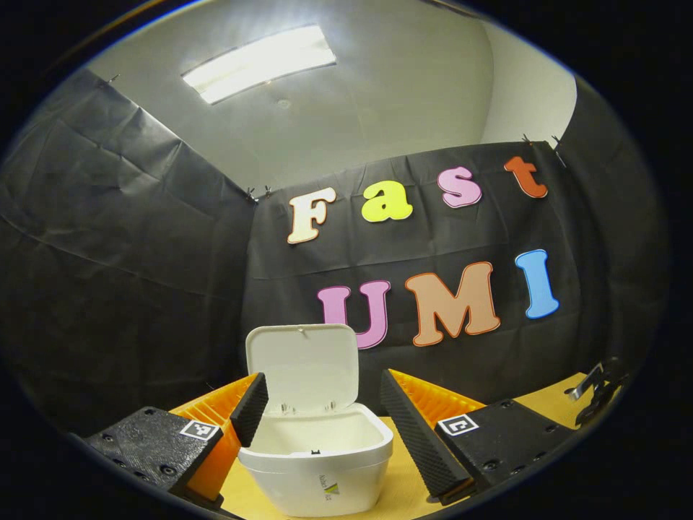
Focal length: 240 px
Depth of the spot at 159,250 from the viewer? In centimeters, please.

54.6

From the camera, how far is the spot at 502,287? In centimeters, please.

69.6

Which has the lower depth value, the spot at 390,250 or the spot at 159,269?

spot at 159,269

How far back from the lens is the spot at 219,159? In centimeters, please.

198.9

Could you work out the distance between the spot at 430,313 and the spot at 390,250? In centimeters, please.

31.9

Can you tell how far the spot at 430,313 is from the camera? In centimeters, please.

76.8

